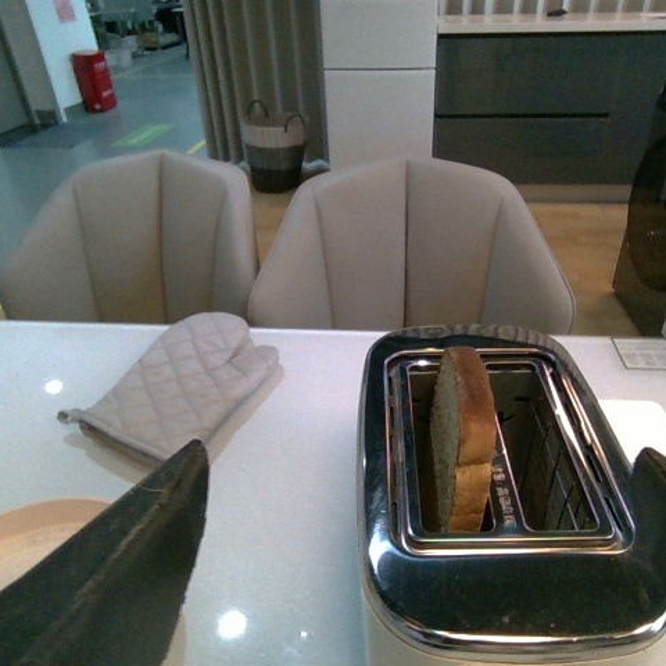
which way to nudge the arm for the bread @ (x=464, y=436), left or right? Right.
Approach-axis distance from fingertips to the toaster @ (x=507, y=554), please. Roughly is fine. 4 in.
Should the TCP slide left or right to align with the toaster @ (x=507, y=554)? Right.
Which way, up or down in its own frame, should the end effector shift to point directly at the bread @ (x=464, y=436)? Down.
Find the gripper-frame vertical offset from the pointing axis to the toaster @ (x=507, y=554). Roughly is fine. Down: 6 in.
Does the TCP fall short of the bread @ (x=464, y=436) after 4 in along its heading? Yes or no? Yes.
